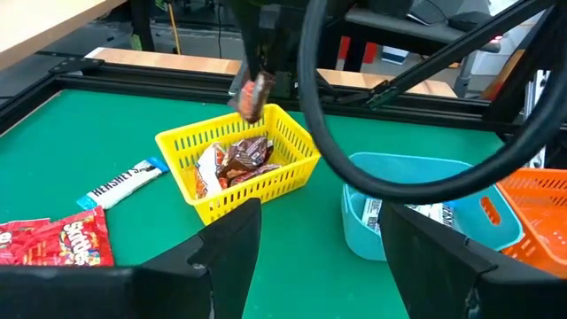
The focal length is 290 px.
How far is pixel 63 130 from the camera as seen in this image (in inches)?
14.85

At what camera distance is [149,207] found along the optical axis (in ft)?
0.987

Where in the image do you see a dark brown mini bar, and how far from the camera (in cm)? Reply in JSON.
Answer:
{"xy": [252, 96], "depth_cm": 23.8}

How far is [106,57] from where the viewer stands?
54.1 centimetres

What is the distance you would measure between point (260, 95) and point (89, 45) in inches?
101.19

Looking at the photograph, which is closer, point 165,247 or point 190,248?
point 190,248

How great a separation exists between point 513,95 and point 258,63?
43.6cm

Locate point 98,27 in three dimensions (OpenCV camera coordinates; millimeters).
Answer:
(-1567, -1137, 2376)

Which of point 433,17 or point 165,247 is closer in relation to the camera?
point 165,247

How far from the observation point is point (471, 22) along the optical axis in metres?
0.656

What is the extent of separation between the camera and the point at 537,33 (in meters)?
0.398

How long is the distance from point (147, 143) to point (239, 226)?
1.115ft

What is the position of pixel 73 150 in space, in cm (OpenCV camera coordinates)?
(-26.4, -1.6, 35.3)

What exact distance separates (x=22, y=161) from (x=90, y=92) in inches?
6.26

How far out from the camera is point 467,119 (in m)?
0.465

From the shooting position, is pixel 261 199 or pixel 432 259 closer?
pixel 432 259

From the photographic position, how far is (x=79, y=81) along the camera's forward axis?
1.464 feet

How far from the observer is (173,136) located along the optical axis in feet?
1.017
